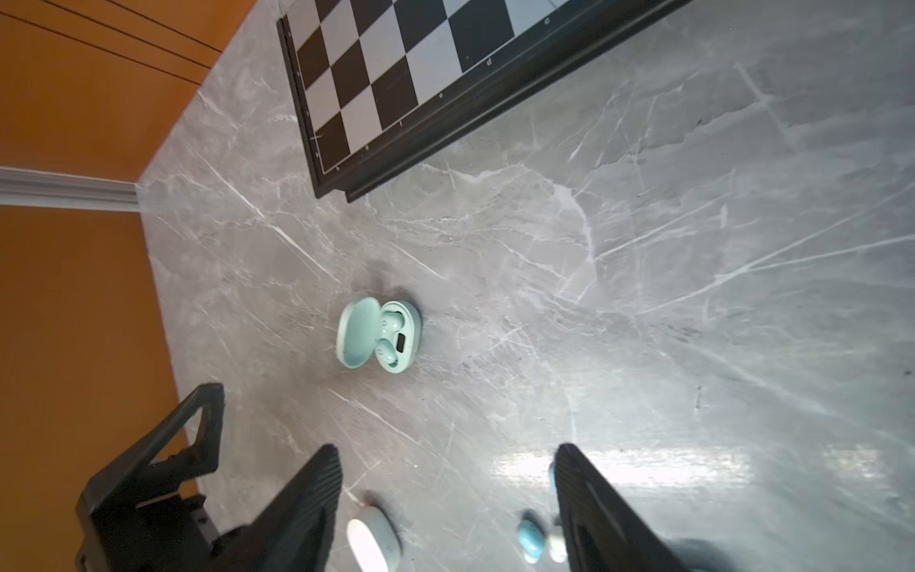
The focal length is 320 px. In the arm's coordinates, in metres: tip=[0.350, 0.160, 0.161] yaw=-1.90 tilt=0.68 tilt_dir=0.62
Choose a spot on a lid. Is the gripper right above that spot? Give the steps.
Lid: at (360, 318)
Spot straight below the gripper: (562, 338)
Gap right in the image ≈ -0.159 m
Gap up in the image ≈ 0.001 m
Image right, in the arm's axes = (cos(yaw), sin(yaw)) = (cos(-1.90), sin(-1.90)) = (-0.323, -0.946)
Image up, in the arm's axes = (-sin(yaw), cos(yaw)) = (0.946, -0.323)
Move = gap right · image right + gap up · image up = -0.159 · (-0.323, -0.946) + 0.001 · (0.946, -0.323) = (0.052, 0.150) m
Target = tip + move = (0.350, 0.160) + (0.052, 0.150) = (0.402, 0.310) m
Length of the move = √(0.052² + 0.150²) = 0.159 m
Lined up (within 0.02 m)? 0.159 ≥ 0.02, so no
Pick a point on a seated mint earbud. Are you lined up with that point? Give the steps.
Seated mint earbud: at (386, 350)
Spot straight below the gripper: (562, 338)
Gap right in the image ≈ -0.136 m
Gap up in the image ≈ -0.023 m
Image right, in the arm's axes = (cos(yaw), sin(yaw)) = (cos(-1.90), sin(-1.90)) = (-0.323, -0.946)
Image up, in the arm's axes = (-sin(yaw), cos(yaw)) = (0.946, -0.323)
Move = gap right · image right + gap up · image up = -0.136 · (-0.323, -0.946) + (-0.023) · (0.946, -0.323) = (0.022, 0.136) m
Target = tip + move = (0.350, 0.160) + (0.022, 0.136) = (0.372, 0.296) m
Length of the move = √(0.022² + 0.136²) = 0.138 m
Lined up (within 0.02 m)? 0.138 ≥ 0.02, so no
